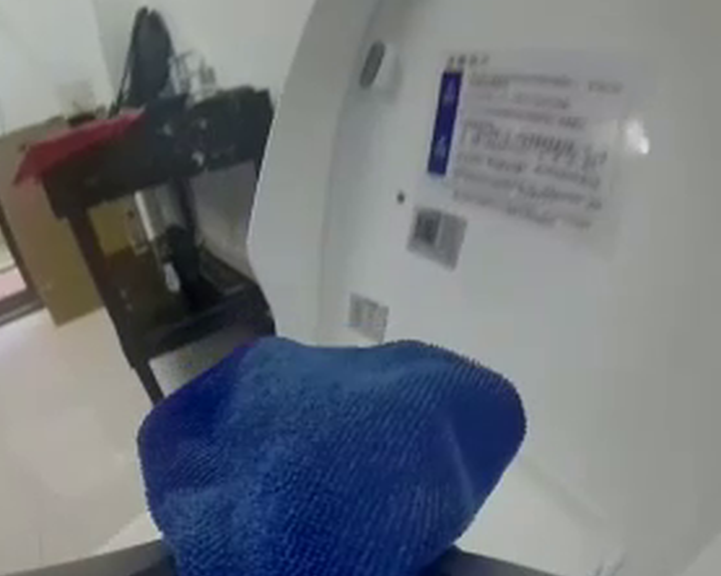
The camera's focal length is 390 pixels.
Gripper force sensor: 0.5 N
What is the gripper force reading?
The gripper force sensor reads 0.5 N.
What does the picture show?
A blue cloth is held in front of a large white surface with labels on it, with a dark cart in the background.
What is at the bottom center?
A blue cloth
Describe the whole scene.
A blue textured cloth is held up close to the camera, in front of a large, smooth white surface with printed labels. To the left, a dark cart or stand with something red on top stands on a pale floor. A brown panel or box is behind it, near a white wall.
What distance separates the surface at <382, 535> from the blue cloth at <325, 569>?
The distance from the surface at <382, 535> to the blue cloth at <325, 569> is 1.4 cm.
